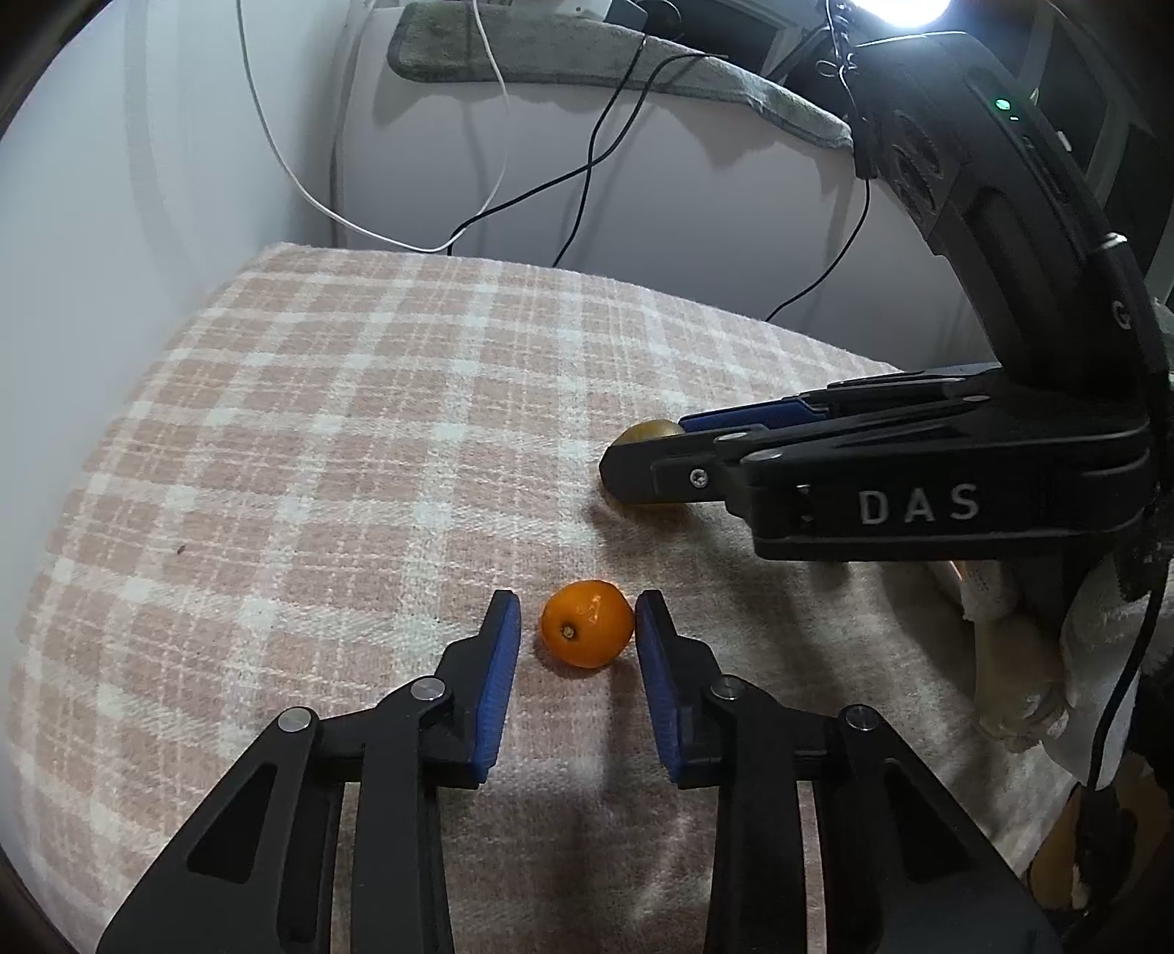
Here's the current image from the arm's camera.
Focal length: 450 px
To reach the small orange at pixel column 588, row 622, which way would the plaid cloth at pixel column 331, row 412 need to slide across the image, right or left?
right

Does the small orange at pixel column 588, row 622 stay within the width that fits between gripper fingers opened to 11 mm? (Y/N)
N

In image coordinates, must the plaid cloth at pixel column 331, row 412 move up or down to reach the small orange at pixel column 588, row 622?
down

